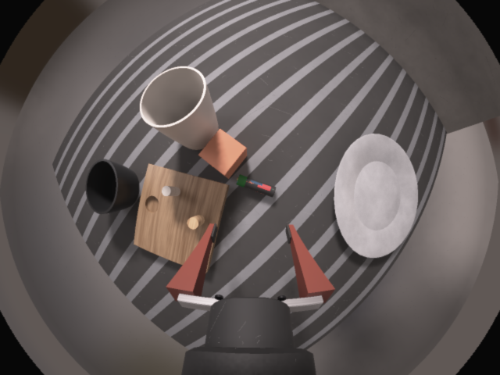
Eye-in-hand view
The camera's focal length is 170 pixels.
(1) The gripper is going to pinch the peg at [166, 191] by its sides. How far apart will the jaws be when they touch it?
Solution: 0.012m
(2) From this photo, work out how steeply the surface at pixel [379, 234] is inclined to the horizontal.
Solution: 22°
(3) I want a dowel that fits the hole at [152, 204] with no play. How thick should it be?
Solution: 0.024m
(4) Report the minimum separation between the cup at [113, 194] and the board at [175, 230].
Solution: 0.014m
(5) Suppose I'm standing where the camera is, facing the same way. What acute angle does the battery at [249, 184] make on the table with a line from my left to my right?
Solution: 19°
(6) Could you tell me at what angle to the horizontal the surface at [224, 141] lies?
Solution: 0°
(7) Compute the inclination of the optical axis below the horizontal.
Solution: 88°
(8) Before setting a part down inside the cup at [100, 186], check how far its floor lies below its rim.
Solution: 0.055m
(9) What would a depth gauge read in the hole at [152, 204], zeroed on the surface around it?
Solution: 0.006m
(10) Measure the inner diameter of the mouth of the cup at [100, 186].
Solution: 0.070m
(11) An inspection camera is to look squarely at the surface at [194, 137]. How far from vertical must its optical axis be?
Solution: 87°
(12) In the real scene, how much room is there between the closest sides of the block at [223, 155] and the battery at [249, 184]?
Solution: 0.009m
